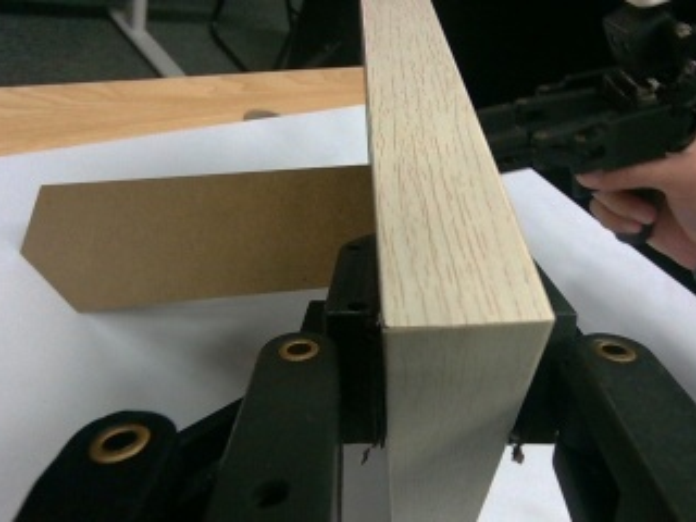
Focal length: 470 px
### The point at (590, 357) is less than 8.8 centimeters from camera, true?
1: Yes
2: No
1

### Give the depth of the point at (305, 388) relative to the camera.
1: 6.6 centimeters
2: 13.4 centimeters
3: 3.3 centimeters
4: 27.1 centimeters
1

### Not the pixel distance, the real one: how far is the point at (529, 468) from the point at (536, 346)?
1: 24.0 centimeters
2: 12.7 centimeters
3: 3.5 centimeters
4: 6.7 centimeters
1

### At what distance from the camera does the point at (364, 390) appear?
1: 4.4 centimeters
2: 8.3 centimeters
3: 1.2 centimeters
4: 2.3 centimeters
2

### Which is the far one, the point at (35, 120) or the point at (536, 346)?
1: the point at (536, 346)
2: the point at (35, 120)
2

### Is the point at (529, 468) nearer the camera than the point at (431, 209), or is it the reverse?
1: the point at (431, 209)
2: the point at (529, 468)
1

